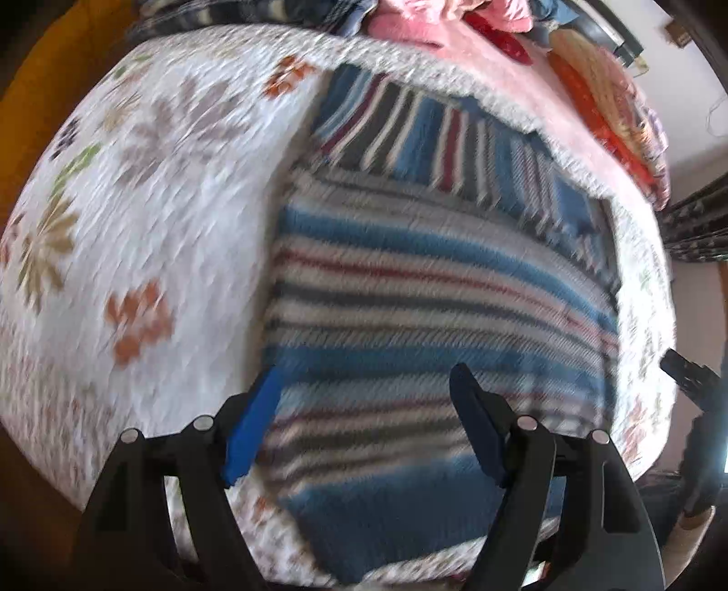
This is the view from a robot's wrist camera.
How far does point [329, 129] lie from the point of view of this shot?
Its depth is about 0.229 m.
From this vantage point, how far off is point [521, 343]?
Close to 0.251 m.
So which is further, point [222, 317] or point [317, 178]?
Point [317, 178].
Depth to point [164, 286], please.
Around 0.180 m.
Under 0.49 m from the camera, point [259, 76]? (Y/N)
Y.
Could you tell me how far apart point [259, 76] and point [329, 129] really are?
0.145 m or so.
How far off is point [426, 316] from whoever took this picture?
0.227 m, roughly.
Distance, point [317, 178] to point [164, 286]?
Somewhere around 0.157 m.
